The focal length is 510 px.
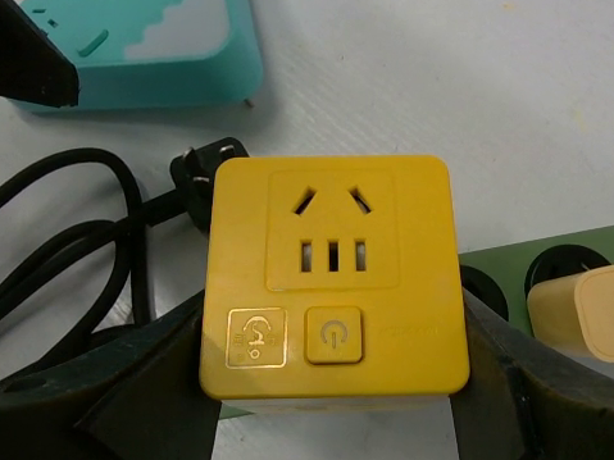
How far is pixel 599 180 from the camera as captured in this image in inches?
8.72

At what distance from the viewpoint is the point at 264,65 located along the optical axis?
0.261 meters

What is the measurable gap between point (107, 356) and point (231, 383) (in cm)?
2.6

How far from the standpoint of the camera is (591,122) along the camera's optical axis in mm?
229

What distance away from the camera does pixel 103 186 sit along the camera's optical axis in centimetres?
25.5

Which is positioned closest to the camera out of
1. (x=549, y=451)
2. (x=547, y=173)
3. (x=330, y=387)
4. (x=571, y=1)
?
(x=549, y=451)

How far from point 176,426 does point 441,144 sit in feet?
0.590

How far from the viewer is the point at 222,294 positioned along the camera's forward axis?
0.116 meters

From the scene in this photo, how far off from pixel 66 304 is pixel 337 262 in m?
0.173

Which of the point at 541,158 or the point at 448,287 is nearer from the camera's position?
the point at 448,287

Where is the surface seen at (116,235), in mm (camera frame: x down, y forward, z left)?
(2, 230, 83)

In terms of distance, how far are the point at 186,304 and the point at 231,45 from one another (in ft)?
0.410

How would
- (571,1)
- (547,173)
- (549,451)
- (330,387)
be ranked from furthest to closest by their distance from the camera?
(571,1), (547,173), (330,387), (549,451)

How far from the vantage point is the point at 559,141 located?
22.9cm

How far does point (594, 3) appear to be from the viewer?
0.245 meters

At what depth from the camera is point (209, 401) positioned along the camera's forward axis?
124 mm

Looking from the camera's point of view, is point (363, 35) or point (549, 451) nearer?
point (549, 451)

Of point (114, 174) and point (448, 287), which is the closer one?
point (448, 287)

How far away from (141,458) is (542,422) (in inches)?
2.60

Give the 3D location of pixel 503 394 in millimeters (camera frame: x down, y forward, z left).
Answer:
(27, 81, -33)

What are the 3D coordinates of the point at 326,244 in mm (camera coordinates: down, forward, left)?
(3, 118, -5)

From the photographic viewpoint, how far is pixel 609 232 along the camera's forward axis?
0.187 metres

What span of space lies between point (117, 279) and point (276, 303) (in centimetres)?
13.6
